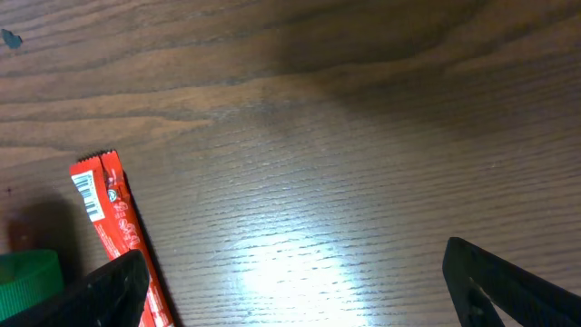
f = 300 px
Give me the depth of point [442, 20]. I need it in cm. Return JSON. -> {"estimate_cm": 16.0}
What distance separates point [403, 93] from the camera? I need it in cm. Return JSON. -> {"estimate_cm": 16.8}
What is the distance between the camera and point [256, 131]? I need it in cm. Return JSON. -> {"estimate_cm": 18.1}
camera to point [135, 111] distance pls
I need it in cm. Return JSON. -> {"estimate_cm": 19.0}
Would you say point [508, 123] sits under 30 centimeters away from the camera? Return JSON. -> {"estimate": true}
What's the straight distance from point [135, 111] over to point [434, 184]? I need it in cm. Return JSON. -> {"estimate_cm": 19.1}
